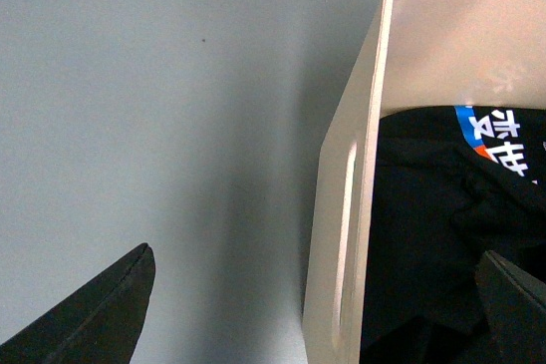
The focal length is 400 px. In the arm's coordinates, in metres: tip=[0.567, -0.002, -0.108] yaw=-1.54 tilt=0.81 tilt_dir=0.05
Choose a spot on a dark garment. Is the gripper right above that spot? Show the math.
Dark garment: pixel (506, 186)
Spot straight below the gripper: (288, 289)
Gap right in the picture ≈ 0.144 m
Gap up in the picture ≈ 0.068 m
Picture right, in the arm's axes = (cos(yaw), sin(yaw)) = (cos(-1.54), sin(-1.54)) = (0.031, -1.000)
Picture up, in the arm's axes = (-sin(yaw), cos(yaw)) = (1.000, 0.031)
Move = gap right · picture right + gap up · picture up = 0.144 · (0.031, -1.000) + 0.068 · (1.000, 0.031) = (0.072, -0.142) m
New position = tip + move = (0.567, -0.002) + (0.072, -0.142) = (0.639, -0.144) m
Length of the move = √(0.072² + (-0.142)²) = 0.159 m
Lined up (within 0.02 m)? 0.159 ≥ 0.02, so no
